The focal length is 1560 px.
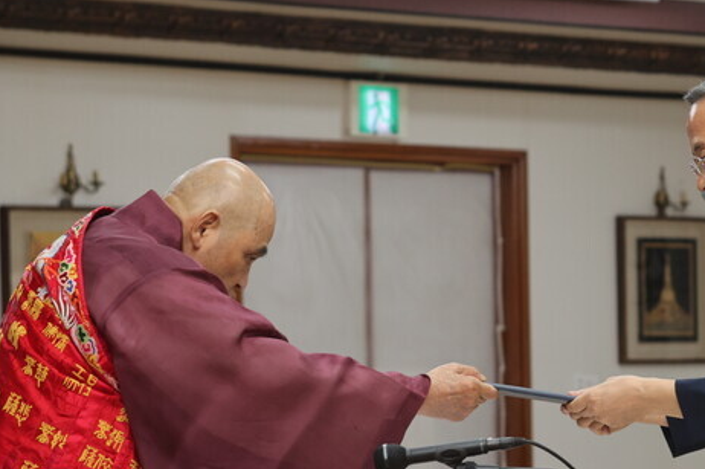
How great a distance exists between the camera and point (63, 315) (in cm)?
252

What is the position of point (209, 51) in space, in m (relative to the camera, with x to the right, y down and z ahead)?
(-0.71, -0.92, 8.01)

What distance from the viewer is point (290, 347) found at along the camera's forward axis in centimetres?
240

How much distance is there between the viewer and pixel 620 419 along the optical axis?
2336mm

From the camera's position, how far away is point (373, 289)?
341 inches

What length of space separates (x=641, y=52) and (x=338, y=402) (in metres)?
6.47

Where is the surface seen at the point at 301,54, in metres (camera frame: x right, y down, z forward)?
(-0.26, -0.92, 8.11)

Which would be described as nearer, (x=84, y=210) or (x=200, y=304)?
(x=200, y=304)

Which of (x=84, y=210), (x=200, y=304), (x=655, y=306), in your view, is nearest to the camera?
(x=200, y=304)

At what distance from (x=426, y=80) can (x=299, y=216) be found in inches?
41.1

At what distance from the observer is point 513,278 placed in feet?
29.2

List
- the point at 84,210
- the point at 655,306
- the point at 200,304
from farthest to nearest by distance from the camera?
the point at 655,306 > the point at 84,210 > the point at 200,304

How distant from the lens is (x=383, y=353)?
28.4 feet

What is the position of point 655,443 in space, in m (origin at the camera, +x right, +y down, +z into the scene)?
(1.78, 1.23, 9.06)

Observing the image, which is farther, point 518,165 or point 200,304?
point 518,165

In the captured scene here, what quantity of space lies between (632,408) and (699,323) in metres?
7.16

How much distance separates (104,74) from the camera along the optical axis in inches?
317

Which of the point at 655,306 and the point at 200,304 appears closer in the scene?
the point at 200,304

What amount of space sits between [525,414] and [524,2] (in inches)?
91.7

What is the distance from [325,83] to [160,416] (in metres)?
6.18

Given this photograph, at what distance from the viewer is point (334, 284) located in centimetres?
856

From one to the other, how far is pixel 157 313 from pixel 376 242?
6.31m

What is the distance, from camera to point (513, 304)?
8.89 meters
